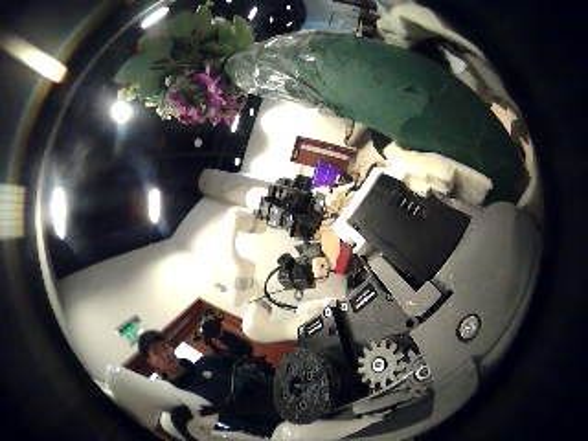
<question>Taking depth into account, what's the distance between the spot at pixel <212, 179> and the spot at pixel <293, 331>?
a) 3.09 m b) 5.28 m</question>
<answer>a)</answer>
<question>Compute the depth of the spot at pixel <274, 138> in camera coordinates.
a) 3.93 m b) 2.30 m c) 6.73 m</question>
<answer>a)</answer>
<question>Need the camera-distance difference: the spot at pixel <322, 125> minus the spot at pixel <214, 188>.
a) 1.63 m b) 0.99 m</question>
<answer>b)</answer>
